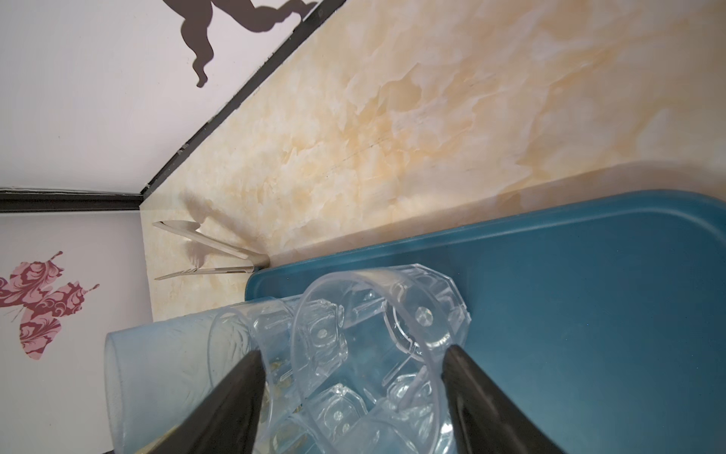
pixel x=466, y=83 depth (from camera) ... 173 mm.
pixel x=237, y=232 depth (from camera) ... 354 mm.
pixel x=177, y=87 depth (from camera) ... 336 mm.
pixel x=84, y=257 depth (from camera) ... 557 mm.
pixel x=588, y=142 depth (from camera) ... 137 mm.
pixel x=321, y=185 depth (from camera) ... 257 mm.
